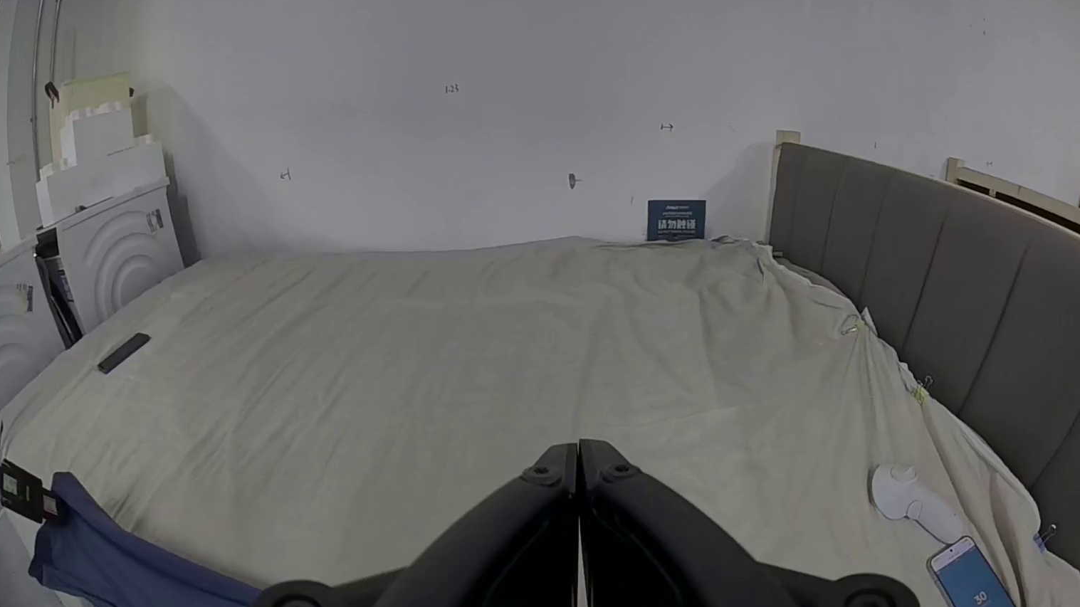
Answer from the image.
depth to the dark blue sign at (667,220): 121.0 cm.
